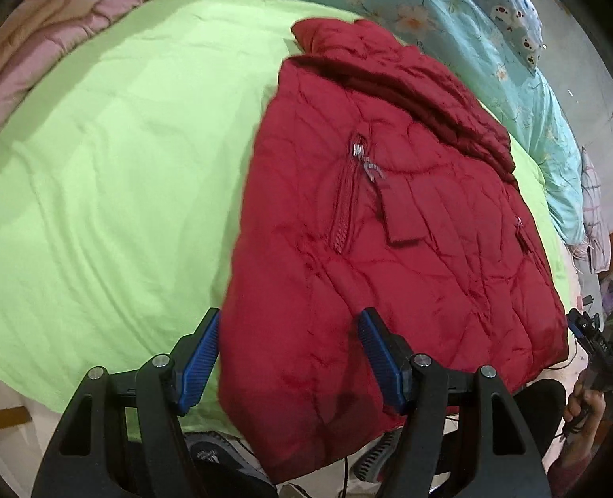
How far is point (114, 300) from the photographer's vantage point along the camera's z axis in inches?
4.24

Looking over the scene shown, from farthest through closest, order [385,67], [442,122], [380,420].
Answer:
1. [442,122]
2. [385,67]
3. [380,420]

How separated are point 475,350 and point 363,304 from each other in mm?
133

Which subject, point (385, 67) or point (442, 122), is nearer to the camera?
point (385, 67)

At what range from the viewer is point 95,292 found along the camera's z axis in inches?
4.08

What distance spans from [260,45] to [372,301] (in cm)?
36.4

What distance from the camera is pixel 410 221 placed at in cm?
17.8

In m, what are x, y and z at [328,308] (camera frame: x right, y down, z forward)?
(0.012, 0.031, 0.124)

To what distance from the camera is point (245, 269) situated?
0.373 ft

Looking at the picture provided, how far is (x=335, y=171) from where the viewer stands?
0.17 meters

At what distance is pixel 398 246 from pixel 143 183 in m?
0.19

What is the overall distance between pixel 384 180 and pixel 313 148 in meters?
0.06

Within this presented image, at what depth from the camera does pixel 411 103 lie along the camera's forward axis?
247 millimetres

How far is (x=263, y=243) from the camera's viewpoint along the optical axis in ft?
0.39

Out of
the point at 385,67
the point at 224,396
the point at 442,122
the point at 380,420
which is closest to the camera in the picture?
the point at 224,396

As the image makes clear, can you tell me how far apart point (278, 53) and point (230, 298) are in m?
0.34

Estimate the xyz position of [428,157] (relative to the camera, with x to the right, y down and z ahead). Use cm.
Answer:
(13.7, -10.1, 23.6)

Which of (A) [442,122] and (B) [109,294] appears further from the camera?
(A) [442,122]

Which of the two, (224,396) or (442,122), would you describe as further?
(442,122)

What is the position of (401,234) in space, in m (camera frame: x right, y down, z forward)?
(0.069, -0.011, 0.168)

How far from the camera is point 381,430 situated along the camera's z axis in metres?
0.11

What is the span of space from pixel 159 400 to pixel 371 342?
84mm

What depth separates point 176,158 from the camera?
0.16 meters
